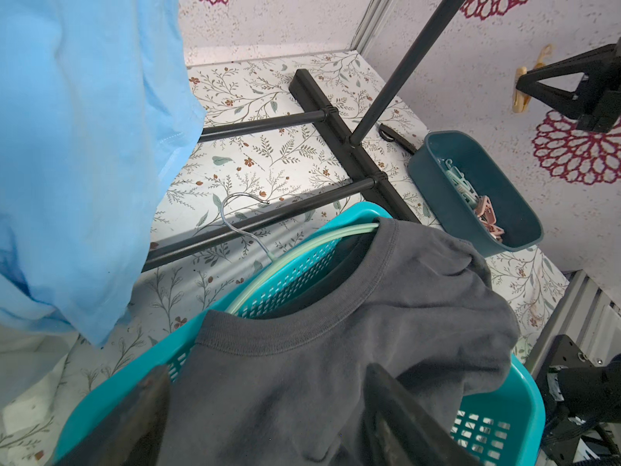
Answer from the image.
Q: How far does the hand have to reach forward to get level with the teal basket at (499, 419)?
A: Around 89 mm forward.
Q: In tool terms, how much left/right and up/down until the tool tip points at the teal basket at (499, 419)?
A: I'd say 225 mm right and 185 mm down.
